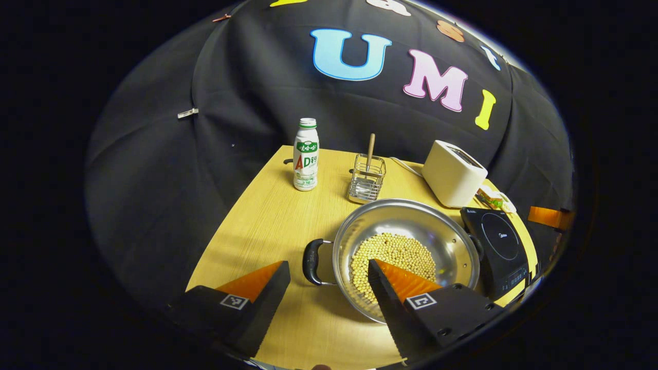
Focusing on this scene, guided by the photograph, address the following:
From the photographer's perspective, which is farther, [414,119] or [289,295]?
[414,119]

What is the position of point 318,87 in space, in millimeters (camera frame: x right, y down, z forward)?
(-38, -443, 525)

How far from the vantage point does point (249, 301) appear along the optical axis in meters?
0.07

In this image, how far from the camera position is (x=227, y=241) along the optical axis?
261mm

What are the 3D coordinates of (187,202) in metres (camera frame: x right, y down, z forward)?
(-0.626, 0.075, 0.527)

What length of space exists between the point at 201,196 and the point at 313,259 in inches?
27.84

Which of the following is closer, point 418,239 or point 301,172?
point 418,239

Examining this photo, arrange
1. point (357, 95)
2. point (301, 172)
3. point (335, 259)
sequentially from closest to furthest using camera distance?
1. point (335, 259)
2. point (301, 172)
3. point (357, 95)

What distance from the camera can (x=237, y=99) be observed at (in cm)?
52.0

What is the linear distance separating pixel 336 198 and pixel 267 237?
0.21 meters

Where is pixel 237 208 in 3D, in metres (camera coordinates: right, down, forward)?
(-0.212, 0.056, 0.338)

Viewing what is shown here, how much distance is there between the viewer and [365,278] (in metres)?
0.23

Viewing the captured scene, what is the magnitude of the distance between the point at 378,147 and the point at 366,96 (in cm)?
26.0

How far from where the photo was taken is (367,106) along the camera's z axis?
0.57 m

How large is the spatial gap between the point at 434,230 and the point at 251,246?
1.239 ft

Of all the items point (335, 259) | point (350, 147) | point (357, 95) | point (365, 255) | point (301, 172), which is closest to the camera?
point (335, 259)

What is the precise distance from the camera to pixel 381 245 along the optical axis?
0.29 meters

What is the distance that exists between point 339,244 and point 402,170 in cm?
48.4

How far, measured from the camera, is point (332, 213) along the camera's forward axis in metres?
0.37

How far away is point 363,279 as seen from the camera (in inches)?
9.02

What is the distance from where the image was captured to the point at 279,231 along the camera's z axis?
0.31 metres

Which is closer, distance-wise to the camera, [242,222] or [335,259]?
[335,259]

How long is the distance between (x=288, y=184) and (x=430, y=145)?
26.86 inches
